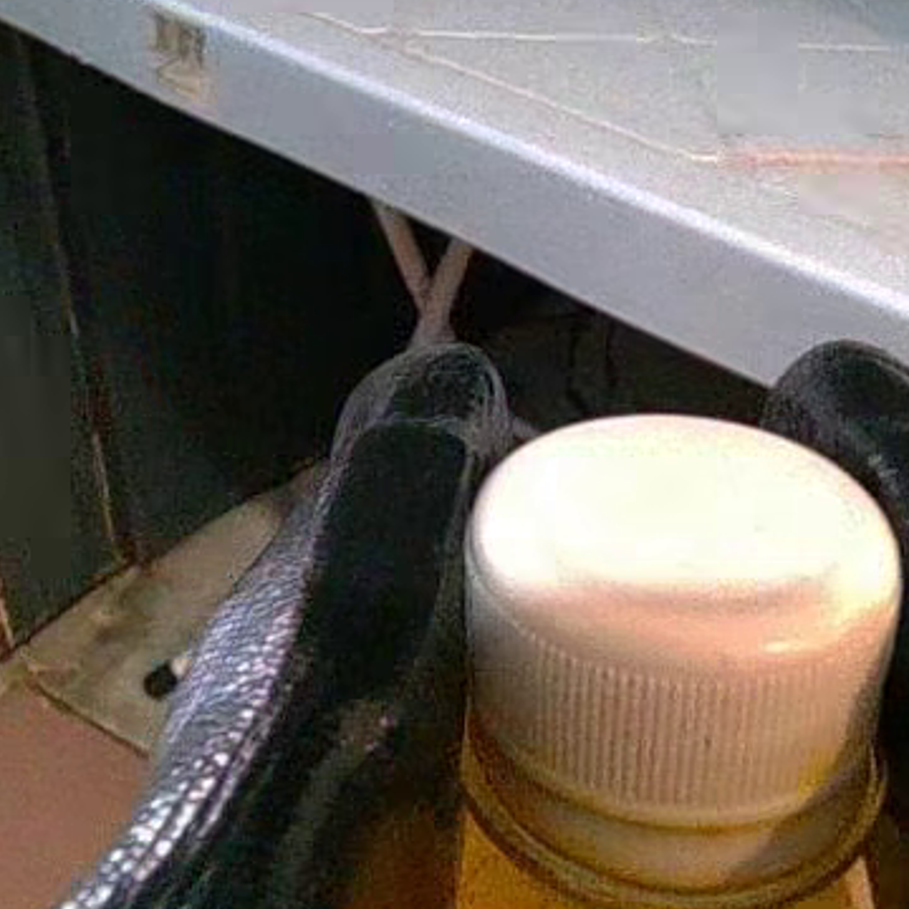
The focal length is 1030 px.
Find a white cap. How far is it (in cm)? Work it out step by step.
Location: (683, 576)
Opposite edges: (683, 417), (683, 890)
Size in pixels = 890 − 417 = 473 px
Physical size ≈ 3.1 cm
Depth = focal length × physical size / size in pixels = 1030 × 3.1 / 473 = 6.8 cm
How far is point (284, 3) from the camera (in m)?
0.395
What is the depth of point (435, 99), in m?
0.329
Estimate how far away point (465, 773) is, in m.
0.069
